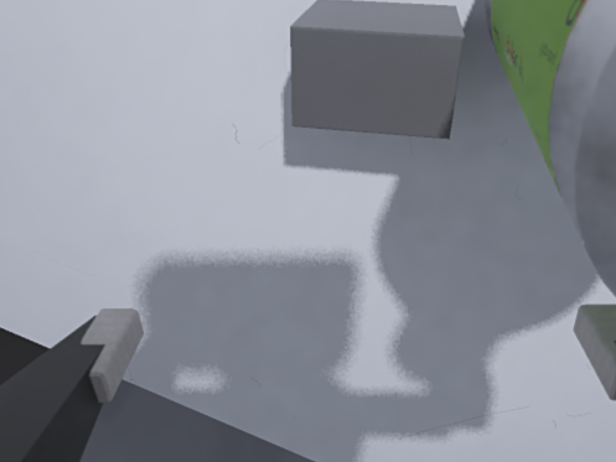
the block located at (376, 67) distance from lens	12.1 cm.
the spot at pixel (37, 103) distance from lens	19.1 cm.
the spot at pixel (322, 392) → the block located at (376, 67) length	17.1 cm.
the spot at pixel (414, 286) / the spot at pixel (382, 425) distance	8.6 cm.
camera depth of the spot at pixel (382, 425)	25.4 cm.
